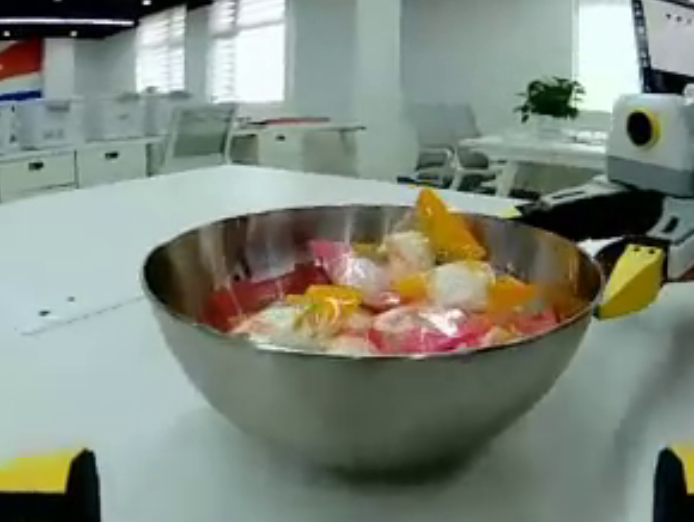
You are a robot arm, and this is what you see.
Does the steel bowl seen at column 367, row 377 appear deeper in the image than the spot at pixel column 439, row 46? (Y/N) N
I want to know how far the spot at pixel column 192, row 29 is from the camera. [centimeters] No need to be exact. 590cm
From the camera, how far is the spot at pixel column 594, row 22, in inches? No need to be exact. 157in
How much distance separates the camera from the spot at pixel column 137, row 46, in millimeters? 6077mm
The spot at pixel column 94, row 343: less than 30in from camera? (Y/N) Y
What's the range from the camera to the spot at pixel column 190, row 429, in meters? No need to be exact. 0.24m
